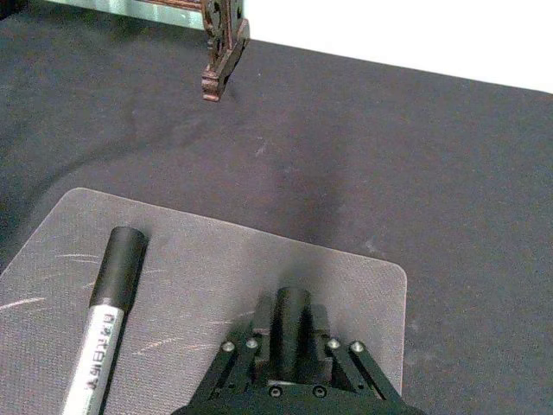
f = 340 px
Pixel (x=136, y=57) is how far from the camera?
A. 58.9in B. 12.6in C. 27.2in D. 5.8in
B
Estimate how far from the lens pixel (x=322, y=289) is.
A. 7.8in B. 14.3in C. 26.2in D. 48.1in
A
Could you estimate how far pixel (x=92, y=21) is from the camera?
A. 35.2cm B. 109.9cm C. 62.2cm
A
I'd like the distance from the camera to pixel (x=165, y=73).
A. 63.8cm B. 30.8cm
B
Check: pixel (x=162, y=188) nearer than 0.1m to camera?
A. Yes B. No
B
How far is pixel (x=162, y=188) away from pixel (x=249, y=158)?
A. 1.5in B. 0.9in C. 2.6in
C
